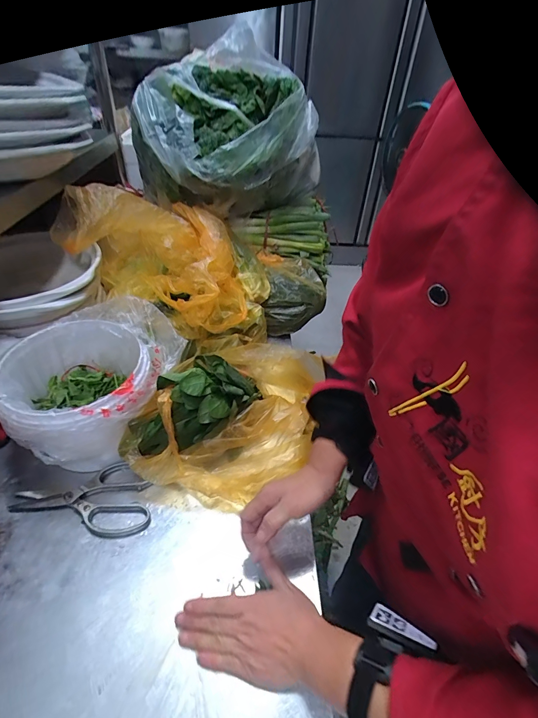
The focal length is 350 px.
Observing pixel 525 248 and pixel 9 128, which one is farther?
pixel 9 128

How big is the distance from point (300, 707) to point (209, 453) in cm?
30.9

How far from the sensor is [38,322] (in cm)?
65.8

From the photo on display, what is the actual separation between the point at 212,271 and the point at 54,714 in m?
0.618

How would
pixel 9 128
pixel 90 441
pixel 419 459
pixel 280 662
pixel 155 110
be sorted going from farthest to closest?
pixel 155 110 → pixel 9 128 → pixel 90 441 → pixel 280 662 → pixel 419 459

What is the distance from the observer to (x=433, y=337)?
22.7 centimetres

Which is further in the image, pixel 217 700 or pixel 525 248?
pixel 217 700

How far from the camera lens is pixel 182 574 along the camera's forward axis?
46.2 centimetres

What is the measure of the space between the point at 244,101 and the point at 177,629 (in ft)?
3.639

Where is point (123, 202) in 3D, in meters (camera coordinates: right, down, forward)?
(-0.323, -0.348, 0.781)

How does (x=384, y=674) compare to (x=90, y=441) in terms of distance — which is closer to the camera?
(x=384, y=674)

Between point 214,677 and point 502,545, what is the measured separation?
1.229 ft

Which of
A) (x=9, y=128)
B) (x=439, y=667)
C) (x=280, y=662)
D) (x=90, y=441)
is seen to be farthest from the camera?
(x=9, y=128)

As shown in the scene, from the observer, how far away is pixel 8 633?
0.407 m

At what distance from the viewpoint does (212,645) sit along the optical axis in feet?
1.298

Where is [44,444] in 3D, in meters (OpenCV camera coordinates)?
(-0.301, 0.114, 0.471)

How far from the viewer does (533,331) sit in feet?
0.513

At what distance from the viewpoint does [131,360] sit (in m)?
0.607

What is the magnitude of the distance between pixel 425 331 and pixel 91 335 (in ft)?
1.785

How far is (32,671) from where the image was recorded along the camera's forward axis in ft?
1.262

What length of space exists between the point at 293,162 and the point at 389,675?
0.970 meters

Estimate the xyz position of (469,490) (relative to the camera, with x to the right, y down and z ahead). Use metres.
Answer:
(0.121, 0.080, 0.213)

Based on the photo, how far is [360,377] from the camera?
44.7 centimetres
